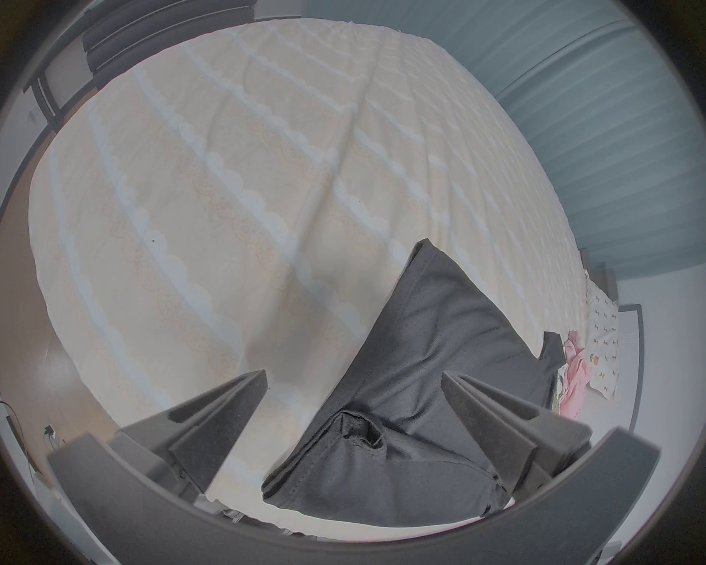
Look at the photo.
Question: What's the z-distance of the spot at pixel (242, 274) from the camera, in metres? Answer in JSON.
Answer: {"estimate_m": 0.123}

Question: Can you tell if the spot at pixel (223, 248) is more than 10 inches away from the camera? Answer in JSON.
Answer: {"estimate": false}

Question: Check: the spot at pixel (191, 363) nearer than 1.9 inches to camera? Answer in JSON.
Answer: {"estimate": false}

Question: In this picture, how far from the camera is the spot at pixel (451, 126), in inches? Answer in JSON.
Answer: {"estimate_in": 10.3}

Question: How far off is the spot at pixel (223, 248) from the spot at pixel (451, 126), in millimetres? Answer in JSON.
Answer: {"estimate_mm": 400}

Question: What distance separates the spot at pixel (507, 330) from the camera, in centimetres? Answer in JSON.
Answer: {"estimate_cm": 22.6}

